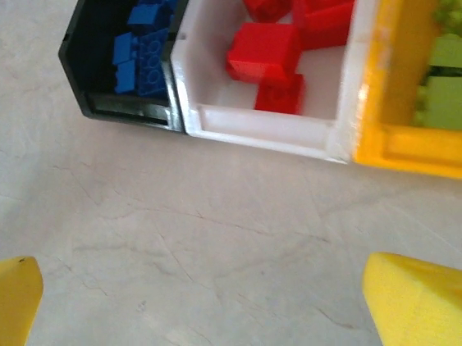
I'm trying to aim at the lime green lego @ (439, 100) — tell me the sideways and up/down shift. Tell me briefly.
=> Jog 0.137 m to the right and 0.018 m up.
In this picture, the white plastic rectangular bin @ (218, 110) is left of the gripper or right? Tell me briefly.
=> Pretty sure it's right.
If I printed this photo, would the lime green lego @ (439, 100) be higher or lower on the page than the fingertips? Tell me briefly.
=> In the photo, the lime green lego @ (439, 100) appears higher than the fingertips.
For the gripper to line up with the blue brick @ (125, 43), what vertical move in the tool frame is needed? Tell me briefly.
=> Estimate: 0.029 m up.
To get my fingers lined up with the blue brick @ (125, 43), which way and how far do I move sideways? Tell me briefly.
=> My estimate is 0.070 m to the left.
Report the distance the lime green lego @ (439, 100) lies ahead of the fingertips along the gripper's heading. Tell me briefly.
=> About 0.109 m, forward only.
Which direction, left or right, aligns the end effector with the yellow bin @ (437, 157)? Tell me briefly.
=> Pretty sure it's right.
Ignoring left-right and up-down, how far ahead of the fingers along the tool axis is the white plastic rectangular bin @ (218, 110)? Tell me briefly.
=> Looks like 0.152 m.
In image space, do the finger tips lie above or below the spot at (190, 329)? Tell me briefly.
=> The finger tips appear above the spot at (190, 329) in the image.
